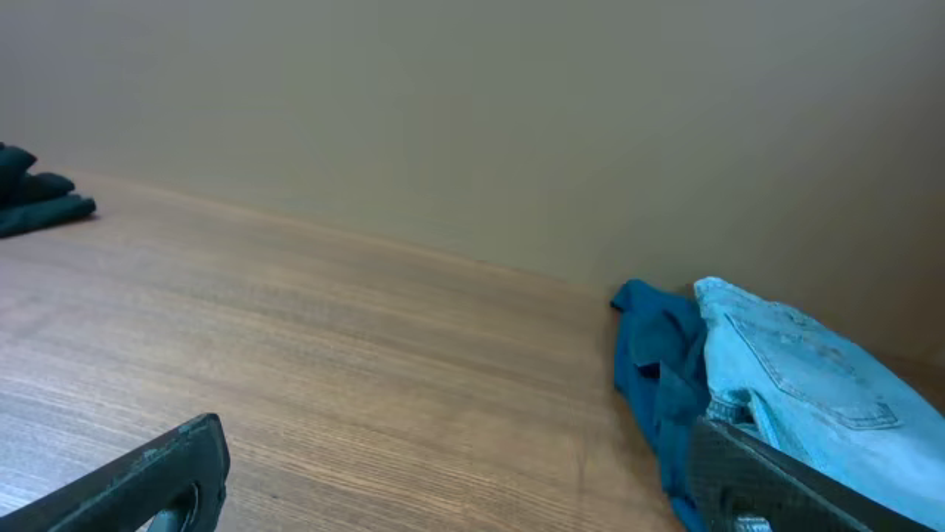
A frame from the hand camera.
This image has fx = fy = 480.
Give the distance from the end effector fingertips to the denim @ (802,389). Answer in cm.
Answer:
Around 42 centimetres, I'd say.
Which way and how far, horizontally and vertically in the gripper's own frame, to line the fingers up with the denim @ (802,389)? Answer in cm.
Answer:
Move the gripper 28 centimetres right and 19 centimetres down.
